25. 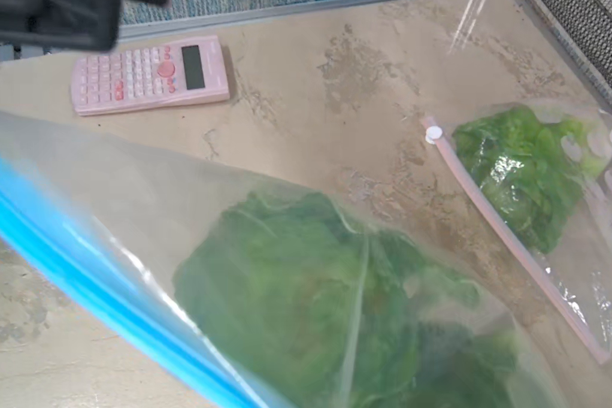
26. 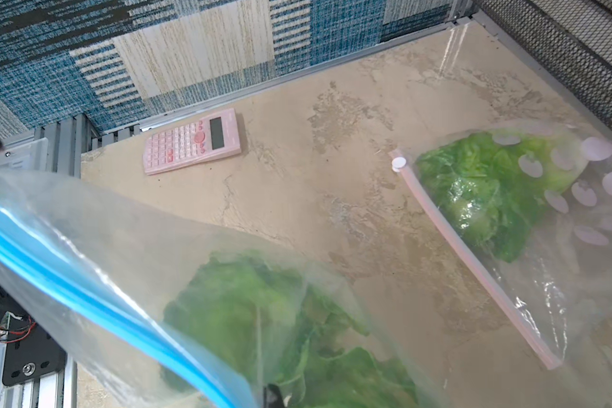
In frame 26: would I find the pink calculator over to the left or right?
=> Left
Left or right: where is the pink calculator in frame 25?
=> Left
